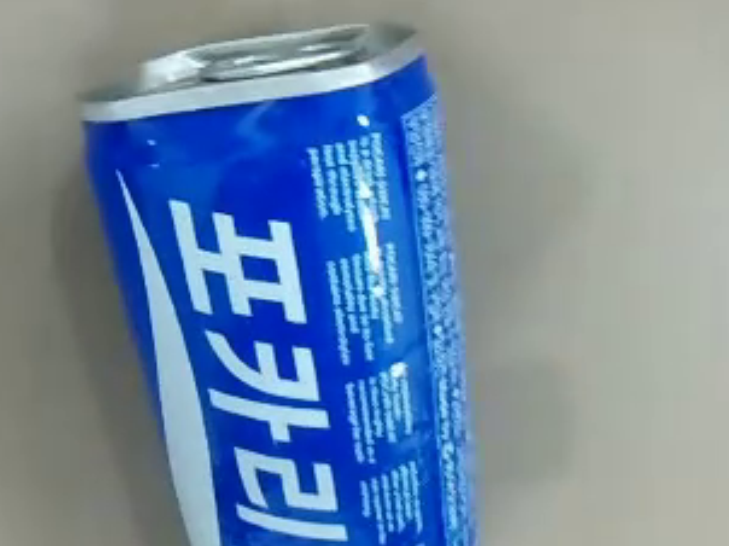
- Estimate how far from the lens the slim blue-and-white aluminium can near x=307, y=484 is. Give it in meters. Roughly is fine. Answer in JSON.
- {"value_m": 0.12}
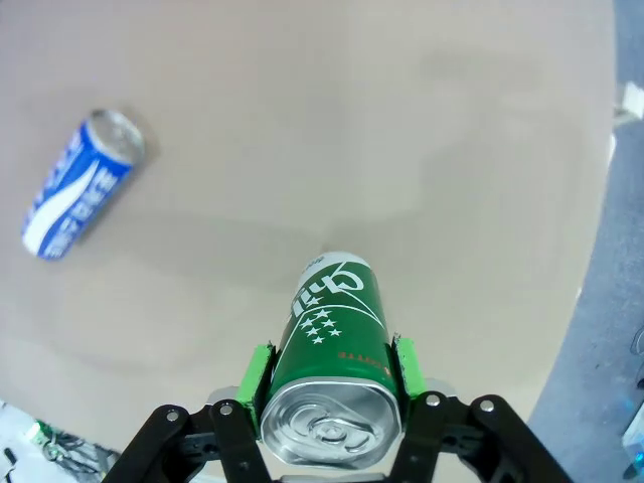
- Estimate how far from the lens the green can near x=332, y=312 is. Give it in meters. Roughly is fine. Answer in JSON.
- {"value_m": 0.14}
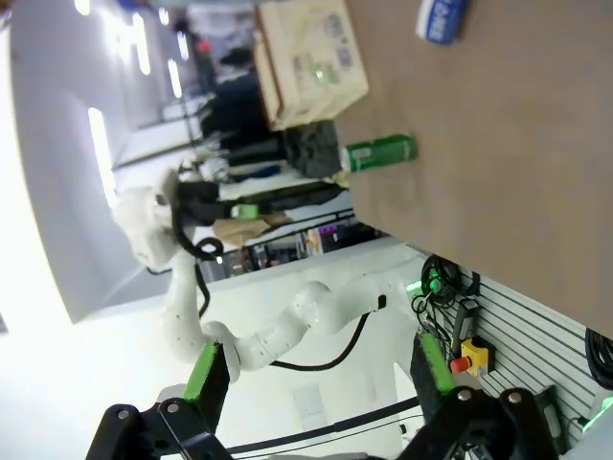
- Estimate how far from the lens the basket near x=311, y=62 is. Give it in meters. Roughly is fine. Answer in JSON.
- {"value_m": 0.68}
